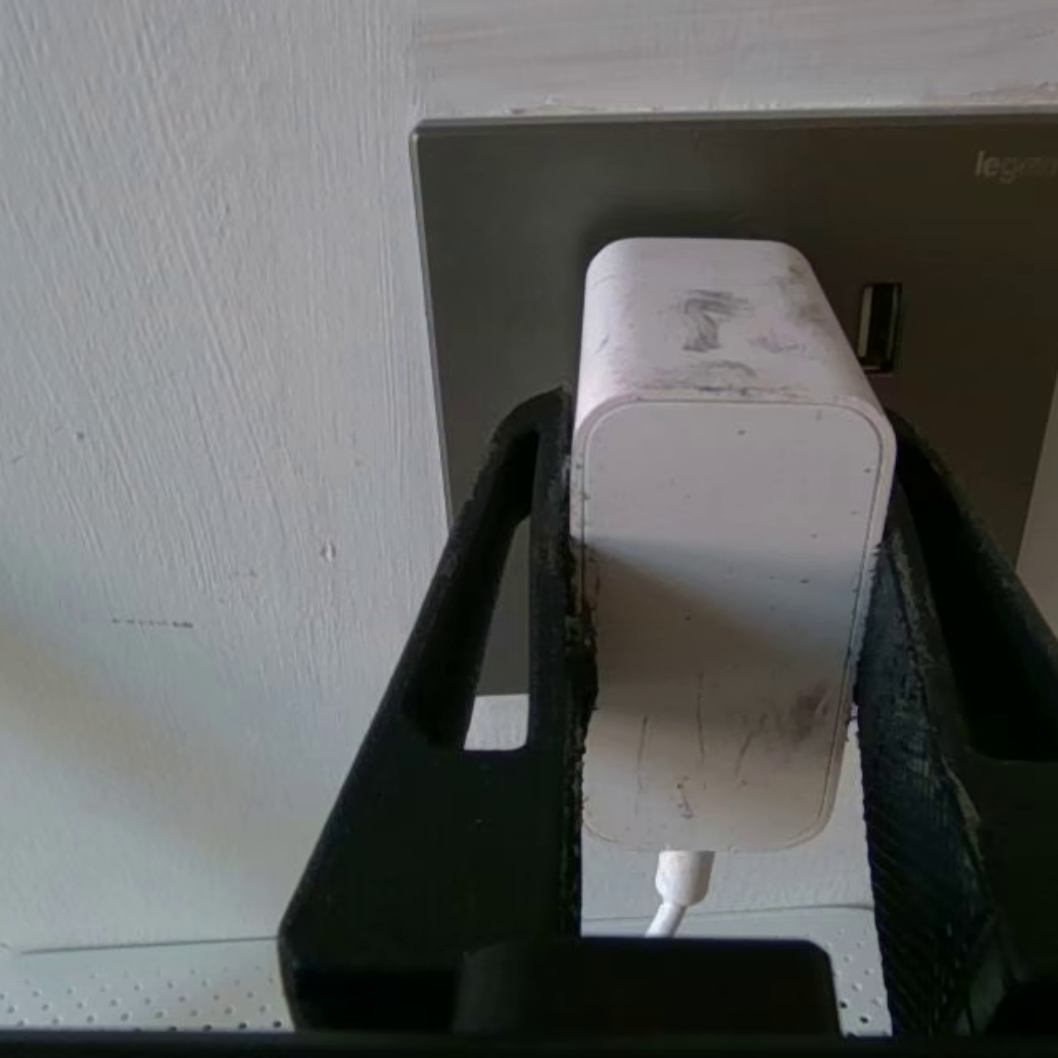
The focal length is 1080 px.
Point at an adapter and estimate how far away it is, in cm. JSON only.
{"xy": [730, 530], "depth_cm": 10.4}
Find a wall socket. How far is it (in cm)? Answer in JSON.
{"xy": [977, 298], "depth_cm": 14.3}
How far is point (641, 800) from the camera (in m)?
0.12
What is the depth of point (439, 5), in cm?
13.0
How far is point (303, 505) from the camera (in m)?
0.16
